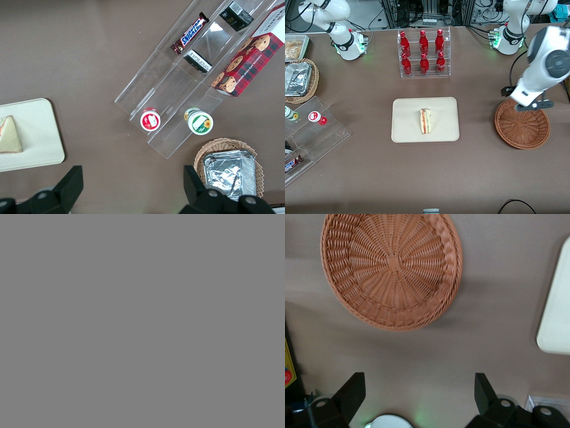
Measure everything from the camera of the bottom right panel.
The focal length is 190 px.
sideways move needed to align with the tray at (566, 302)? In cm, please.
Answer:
Right: 30.5 centimeters.
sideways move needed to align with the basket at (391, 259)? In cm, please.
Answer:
Left: 8.2 centimeters.
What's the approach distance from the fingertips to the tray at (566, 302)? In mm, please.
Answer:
255 millimeters.
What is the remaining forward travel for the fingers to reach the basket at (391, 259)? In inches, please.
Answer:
10.8 inches.
